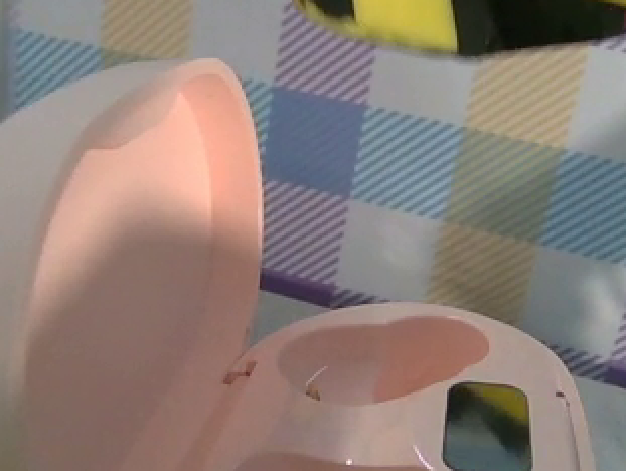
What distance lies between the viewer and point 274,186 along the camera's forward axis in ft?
2.448

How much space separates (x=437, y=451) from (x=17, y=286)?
0.135ft

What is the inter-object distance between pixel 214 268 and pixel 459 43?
0.191 m

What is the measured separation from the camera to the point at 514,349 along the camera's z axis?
9.2 cm

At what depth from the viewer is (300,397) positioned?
8.3 centimetres

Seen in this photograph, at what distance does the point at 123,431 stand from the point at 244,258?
30 millimetres

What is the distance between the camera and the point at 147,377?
87 mm

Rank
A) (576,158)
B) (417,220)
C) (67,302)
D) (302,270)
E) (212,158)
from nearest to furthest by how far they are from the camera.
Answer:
(67,302), (212,158), (576,158), (417,220), (302,270)

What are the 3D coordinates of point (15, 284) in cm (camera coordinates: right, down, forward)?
(-1.8, 0.3, 5.1)

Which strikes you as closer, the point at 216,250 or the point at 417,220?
the point at 216,250

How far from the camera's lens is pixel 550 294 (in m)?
0.697

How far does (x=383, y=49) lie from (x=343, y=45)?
0.120 ft

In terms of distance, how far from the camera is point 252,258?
4.05 inches

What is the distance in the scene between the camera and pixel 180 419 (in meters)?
0.086

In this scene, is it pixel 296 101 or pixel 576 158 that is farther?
pixel 296 101

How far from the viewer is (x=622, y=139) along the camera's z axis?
2.111 ft

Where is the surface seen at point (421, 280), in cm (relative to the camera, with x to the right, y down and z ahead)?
(10.2, 4.2, 73.2)

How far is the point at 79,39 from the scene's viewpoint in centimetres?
77.0

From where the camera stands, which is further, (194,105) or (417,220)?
(417,220)

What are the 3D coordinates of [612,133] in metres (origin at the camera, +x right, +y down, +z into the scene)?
(0.251, -0.085, 0.644)

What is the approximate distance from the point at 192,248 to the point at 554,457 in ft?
0.159

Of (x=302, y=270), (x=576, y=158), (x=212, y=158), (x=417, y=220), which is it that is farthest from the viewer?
(x=302, y=270)

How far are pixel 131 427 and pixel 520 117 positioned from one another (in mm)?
627
